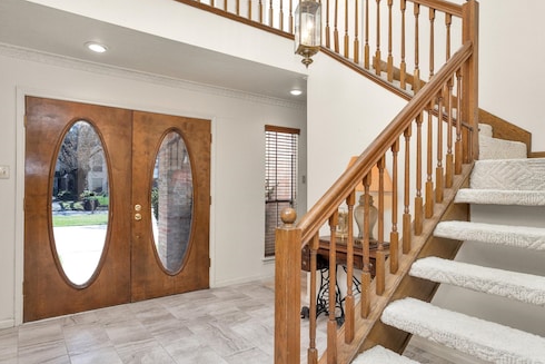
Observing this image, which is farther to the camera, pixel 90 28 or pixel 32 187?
pixel 32 187

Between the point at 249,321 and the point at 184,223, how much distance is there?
4.54 ft

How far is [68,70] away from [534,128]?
155 inches

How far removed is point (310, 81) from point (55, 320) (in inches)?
129

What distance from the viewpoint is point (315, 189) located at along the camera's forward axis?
3.50 m

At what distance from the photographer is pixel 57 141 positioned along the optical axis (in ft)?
10.5

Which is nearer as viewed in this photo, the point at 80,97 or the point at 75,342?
the point at 75,342

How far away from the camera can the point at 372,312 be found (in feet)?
5.35

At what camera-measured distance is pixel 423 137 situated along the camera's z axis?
8.93ft

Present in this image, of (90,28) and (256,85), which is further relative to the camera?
(256,85)

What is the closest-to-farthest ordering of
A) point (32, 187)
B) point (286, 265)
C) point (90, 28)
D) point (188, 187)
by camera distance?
point (286, 265)
point (90, 28)
point (32, 187)
point (188, 187)

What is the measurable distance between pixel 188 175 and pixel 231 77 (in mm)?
1179

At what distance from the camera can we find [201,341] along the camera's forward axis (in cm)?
273

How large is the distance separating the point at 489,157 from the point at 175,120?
297 cm

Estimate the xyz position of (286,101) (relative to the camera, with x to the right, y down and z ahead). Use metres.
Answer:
(0.18, -1.07, 4.81)

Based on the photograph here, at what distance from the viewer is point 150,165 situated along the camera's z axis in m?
3.69

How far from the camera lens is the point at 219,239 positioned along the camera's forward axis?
166 inches

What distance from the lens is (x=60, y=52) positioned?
3.09 metres

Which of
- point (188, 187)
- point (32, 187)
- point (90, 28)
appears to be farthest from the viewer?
point (188, 187)

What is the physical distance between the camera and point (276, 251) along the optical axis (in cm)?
145

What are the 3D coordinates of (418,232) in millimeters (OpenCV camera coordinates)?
(772, 267, 1892)

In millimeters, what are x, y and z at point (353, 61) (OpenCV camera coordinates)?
(705, -1054, 3174)

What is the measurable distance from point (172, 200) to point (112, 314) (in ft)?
4.21
